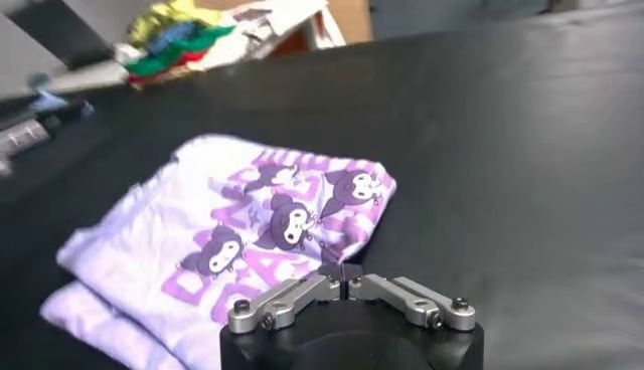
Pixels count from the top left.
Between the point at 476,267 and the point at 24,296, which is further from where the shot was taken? Checking the point at 24,296 against the point at 476,267, the farther from the camera turns out to be the point at 24,296.
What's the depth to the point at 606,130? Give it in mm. Relative to the camera, the point at 606,130 sits at a depth of 257 mm.
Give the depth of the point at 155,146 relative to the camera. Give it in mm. Along the camera's viewing axis, the point at 155,146 is 594 mm out.
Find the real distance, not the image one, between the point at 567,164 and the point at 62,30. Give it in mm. The 3D distance between the point at 567,164 and the point at 62,30 comes to 1575 mm.
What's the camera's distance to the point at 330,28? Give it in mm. As far as I can tell, the point at 330,28 is 1120 mm from the camera.
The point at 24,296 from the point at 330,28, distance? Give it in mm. The vector from the point at 24,296 to the point at 330,28 has a length of 1066 mm.
